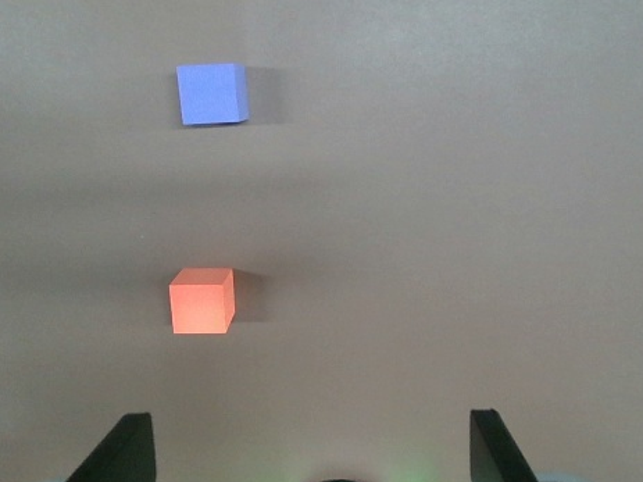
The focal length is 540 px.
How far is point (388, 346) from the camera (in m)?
0.694
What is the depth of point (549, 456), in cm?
73.2
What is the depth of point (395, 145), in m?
0.631
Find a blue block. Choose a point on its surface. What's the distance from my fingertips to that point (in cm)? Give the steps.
Where the fingertips would meet: at (312, 420), depth ≈ 16.4 cm
Blue block: at (213, 93), depth ≈ 55.7 cm
Ahead = object depth - fingertip depth = 55.7 - 16.4 = 39.3 cm
Right of the fingertips ≈ -12.9 cm
Down from the fingertips ≈ -19.5 cm
Distance = sqrt(ahead^2 + right^2 + down^2) = sqrt(39.3^2 + (-12.9)^2 + (-19.5)^2) = 45.7 cm
